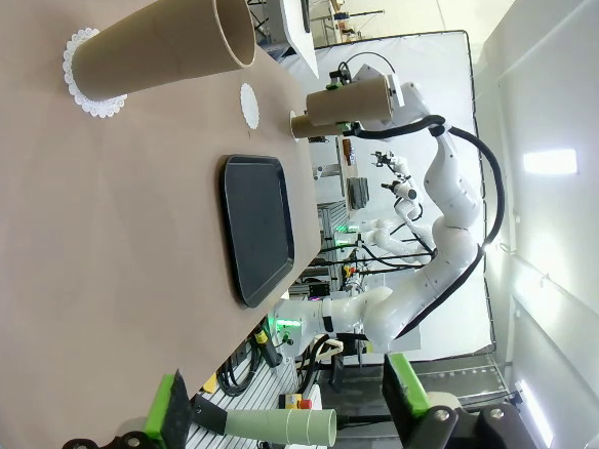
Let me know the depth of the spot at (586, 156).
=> 82.8 in
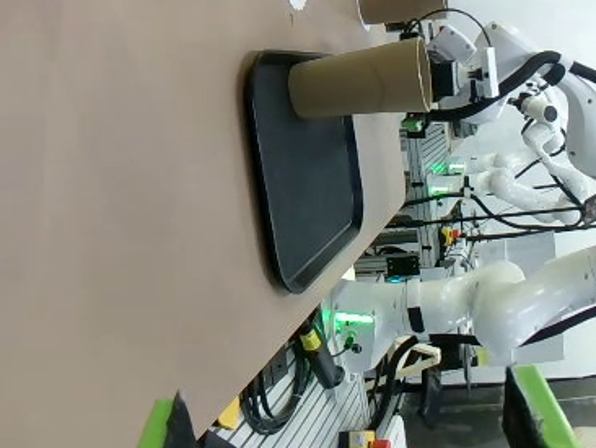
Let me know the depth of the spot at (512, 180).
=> 106.0 in
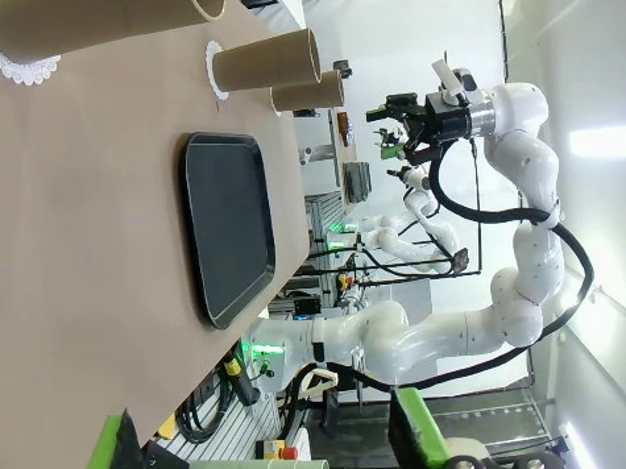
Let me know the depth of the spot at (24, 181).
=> 11.8 in
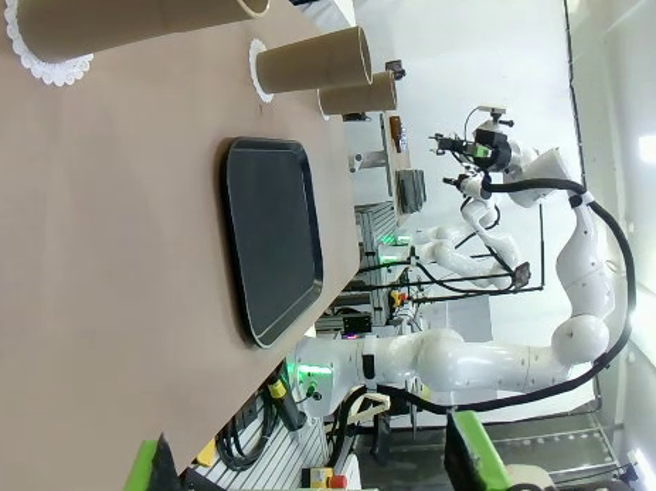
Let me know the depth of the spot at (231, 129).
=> 24.6 in
